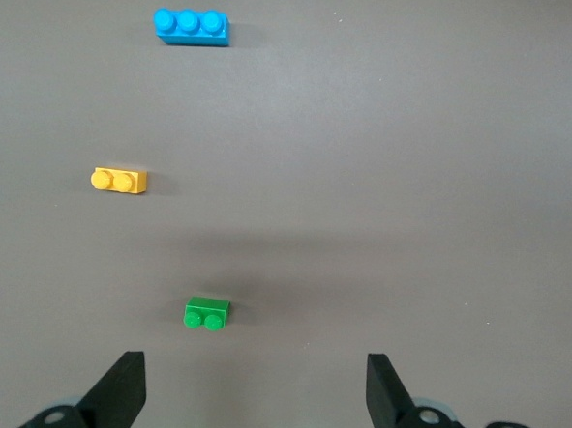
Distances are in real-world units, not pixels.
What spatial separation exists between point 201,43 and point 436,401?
2.298ft

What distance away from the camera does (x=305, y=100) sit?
1.844 feet

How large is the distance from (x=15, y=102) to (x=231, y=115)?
12.78 inches

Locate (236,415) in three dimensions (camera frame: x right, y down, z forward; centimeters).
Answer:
(-8.7, 35.6, 65.0)

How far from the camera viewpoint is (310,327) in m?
0.623

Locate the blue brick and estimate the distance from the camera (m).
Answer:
[192, 26], 0.497 m

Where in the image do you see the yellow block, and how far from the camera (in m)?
(119, 181), 0.530 m

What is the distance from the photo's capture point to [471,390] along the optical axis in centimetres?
64.7

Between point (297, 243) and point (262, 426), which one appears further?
point (262, 426)

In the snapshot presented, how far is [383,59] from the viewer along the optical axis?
21.78 inches

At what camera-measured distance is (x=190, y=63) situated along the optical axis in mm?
551

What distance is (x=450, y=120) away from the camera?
57.0 cm

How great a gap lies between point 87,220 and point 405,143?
1.674 feet

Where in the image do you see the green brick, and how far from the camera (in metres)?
(206, 314), 0.575 metres

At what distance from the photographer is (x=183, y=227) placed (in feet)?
1.943

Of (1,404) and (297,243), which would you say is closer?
(297,243)

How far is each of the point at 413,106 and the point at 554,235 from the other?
31.1 centimetres

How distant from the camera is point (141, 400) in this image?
7.52 inches

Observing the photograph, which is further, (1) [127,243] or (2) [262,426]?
(2) [262,426]

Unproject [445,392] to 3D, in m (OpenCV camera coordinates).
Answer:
(0.278, 0.312, 0.647)
